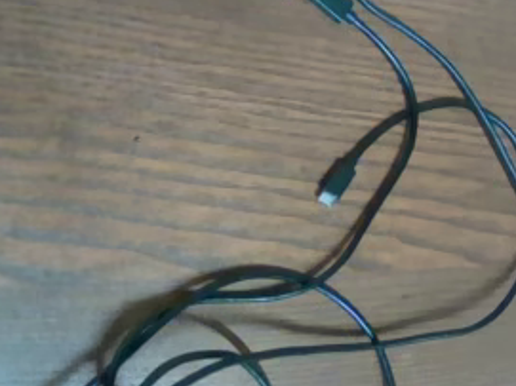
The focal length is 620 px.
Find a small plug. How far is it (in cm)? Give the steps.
Position in the image: (341, 172)
Edge pixels: (322, 204), (350, 158)
Size in the image = √((350 − 322)² + (204 − 158)²) = 54 px
Actual size ≈ 3.2 cm
Distance = focal length × actual size ÷ size in the image = 620 × 3.2 ÷ 54 = 36.7 cm
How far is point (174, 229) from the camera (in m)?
0.32
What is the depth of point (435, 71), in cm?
38.5
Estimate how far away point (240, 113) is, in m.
0.33
